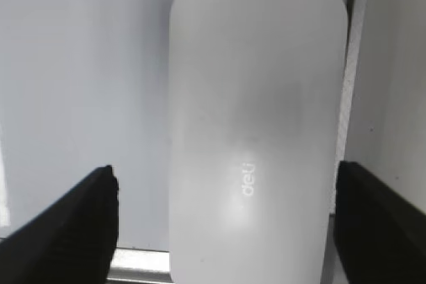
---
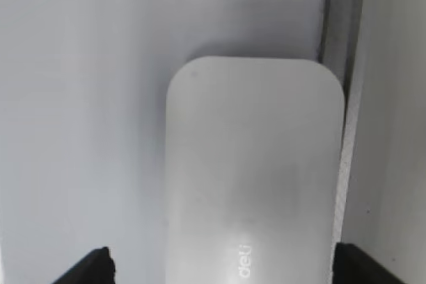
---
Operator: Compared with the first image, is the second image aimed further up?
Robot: yes
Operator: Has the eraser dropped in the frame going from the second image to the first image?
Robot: no
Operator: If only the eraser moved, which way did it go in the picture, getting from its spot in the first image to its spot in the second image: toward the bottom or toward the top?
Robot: toward the bottom
